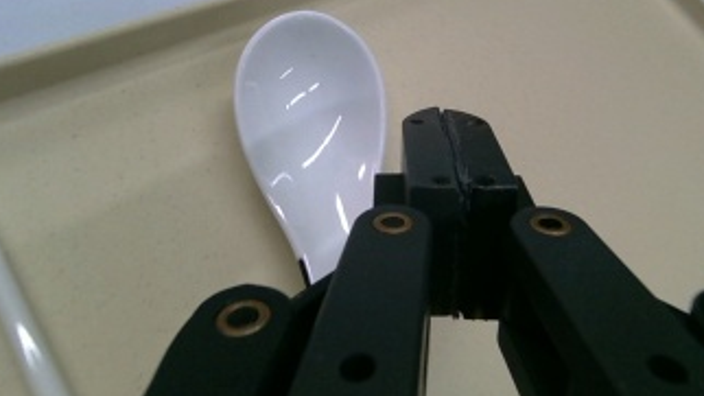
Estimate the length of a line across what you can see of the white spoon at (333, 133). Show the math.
Physical size: about 4.4 cm
Edges: (250, 167), (386, 113)
Size in the image = sqrt((386 - 250)^2 + (167 - 113)^2) = 146 px
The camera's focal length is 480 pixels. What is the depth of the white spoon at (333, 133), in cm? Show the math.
Depth = focal length * physical size / size in the image = 480 * 4.4 / 146 = 14.5 cm
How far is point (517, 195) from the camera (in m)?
0.08
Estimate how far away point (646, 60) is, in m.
0.24
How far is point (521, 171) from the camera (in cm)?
17.2
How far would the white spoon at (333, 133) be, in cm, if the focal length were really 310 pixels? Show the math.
Depth = focal length * physical size / size in the image = 310 * 4.4 / 146 = 9.3 cm
